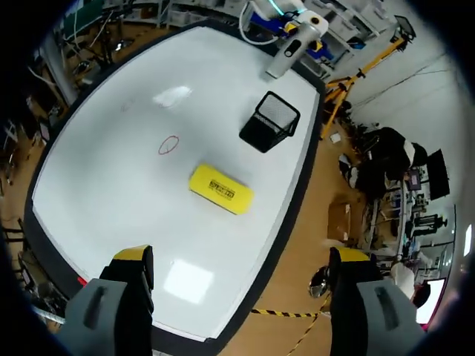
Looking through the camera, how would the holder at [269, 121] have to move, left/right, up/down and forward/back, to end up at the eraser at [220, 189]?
left: 3.1 in; down: 4.4 in; forward: 0.9 in
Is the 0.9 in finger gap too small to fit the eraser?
yes
